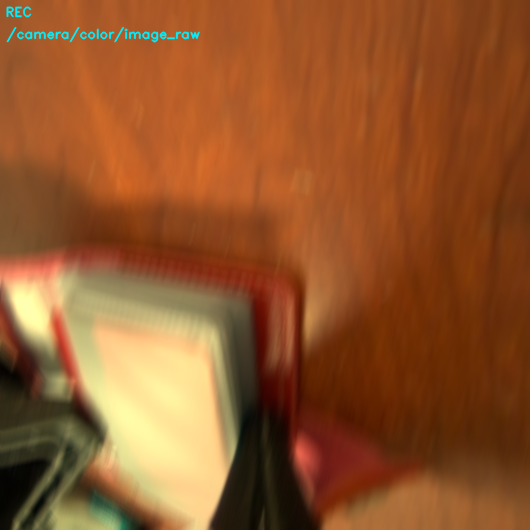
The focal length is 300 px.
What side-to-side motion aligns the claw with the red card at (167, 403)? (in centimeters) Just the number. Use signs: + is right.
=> -2.5
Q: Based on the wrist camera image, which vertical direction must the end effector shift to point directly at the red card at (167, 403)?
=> up
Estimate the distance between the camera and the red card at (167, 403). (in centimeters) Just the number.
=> 8.3
